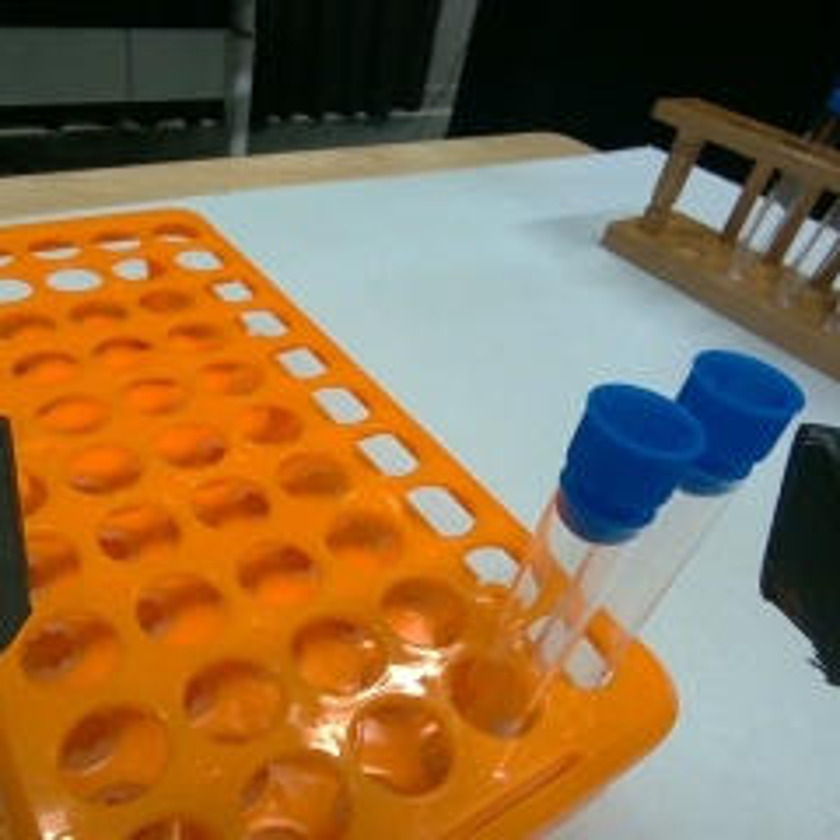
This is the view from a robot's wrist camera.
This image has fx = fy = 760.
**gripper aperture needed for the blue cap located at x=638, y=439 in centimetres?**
Approximately 1.4 centimetres.

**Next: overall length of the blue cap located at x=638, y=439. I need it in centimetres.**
Approximately 2.3 centimetres.

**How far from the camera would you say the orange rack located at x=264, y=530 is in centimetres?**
Approximately 17.2 centimetres.

